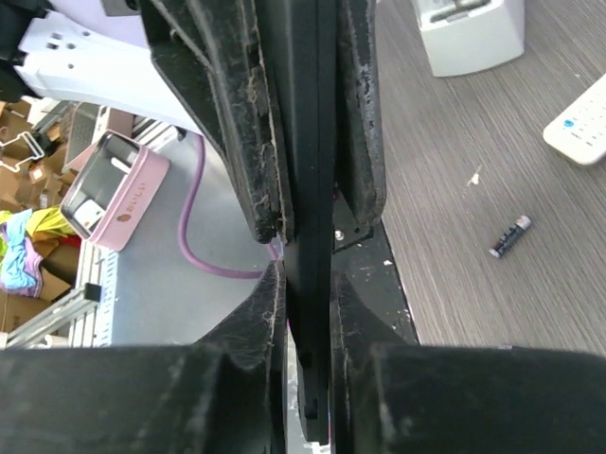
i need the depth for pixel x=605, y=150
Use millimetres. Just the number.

303

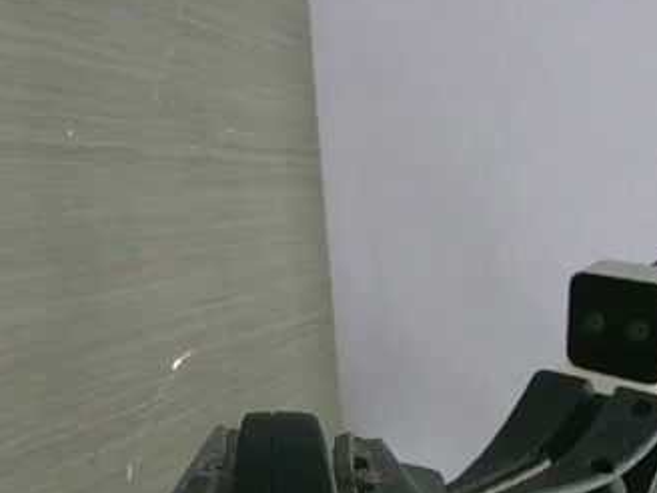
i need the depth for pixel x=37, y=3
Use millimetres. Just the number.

459

